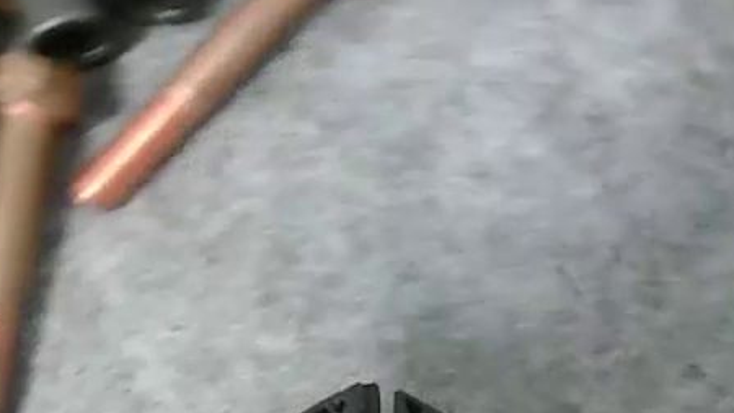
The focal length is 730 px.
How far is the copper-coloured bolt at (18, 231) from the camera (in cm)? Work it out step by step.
Real size ≈ 6.3 cm
Endpoints: (10, 382), (29, 54)
Size in the image = √((29 - 10)² + (382 - 54)²) = 329 px
Distance from the camera = focal length × real size / size in the image = 730 × 6.3 / 329 = 14.0 cm
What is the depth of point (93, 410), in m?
0.143
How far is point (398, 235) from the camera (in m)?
0.142
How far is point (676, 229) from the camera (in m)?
0.138
